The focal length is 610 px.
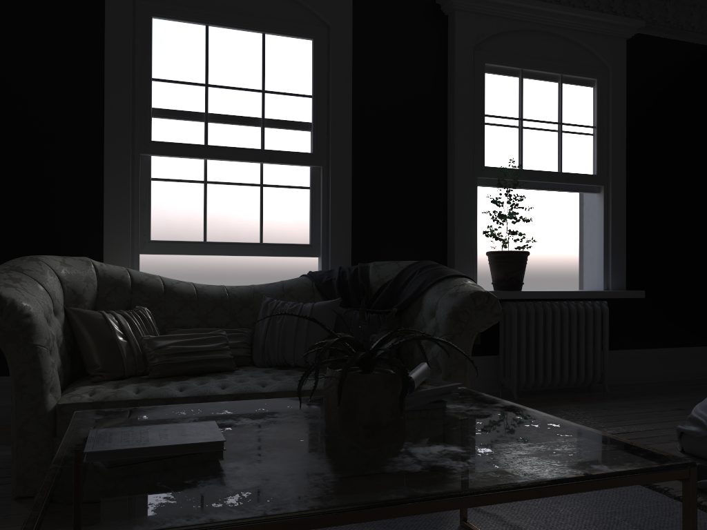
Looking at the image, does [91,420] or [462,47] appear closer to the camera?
[91,420]

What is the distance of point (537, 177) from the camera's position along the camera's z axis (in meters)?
5.53

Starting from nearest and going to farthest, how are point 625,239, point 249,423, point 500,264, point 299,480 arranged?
1. point 299,480
2. point 249,423
3. point 500,264
4. point 625,239

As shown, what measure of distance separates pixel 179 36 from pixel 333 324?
2.45m

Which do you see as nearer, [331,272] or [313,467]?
[313,467]

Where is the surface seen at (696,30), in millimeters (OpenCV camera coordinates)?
(3515, -2529, 6276)

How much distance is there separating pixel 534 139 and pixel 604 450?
4.47 metres

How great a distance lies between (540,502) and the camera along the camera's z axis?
2.74m

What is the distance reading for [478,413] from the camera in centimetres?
199

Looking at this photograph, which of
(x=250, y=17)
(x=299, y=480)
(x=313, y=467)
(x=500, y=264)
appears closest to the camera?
(x=299, y=480)

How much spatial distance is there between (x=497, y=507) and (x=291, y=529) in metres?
1.80

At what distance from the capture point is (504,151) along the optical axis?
545cm

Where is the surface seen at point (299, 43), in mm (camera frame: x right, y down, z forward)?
(-422, -1846, 4826)

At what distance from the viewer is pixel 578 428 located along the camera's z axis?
1.79 meters

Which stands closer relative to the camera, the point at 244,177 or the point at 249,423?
the point at 249,423

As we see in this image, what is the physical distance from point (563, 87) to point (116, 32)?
385 centimetres

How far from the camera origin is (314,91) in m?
4.84

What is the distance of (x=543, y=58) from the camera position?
5.58 m

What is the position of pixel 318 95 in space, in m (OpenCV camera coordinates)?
(-0.28, -1.44, 4.85)

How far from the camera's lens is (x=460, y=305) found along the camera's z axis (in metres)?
3.51

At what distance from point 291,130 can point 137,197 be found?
1.28m

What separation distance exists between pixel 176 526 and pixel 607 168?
5672 millimetres

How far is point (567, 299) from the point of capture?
5.77 metres
